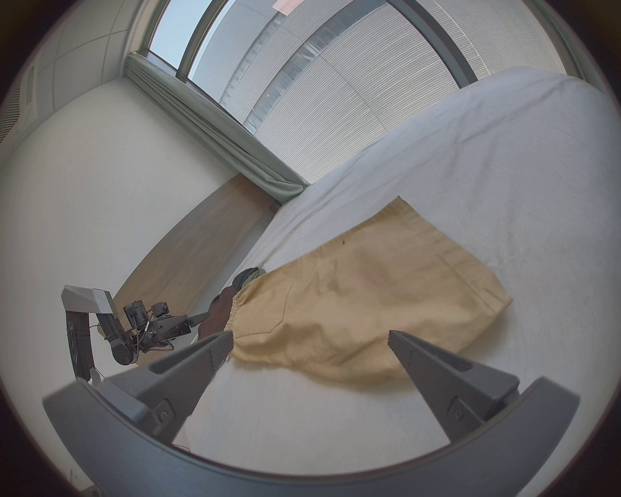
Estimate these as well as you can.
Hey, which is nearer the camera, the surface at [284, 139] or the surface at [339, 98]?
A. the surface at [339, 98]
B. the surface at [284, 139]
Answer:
A
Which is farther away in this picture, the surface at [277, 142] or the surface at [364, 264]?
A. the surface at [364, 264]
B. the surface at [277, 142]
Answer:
B
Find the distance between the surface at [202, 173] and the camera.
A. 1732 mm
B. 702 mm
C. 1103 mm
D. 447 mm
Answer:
C
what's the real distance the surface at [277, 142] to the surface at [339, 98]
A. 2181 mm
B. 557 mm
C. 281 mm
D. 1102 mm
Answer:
B
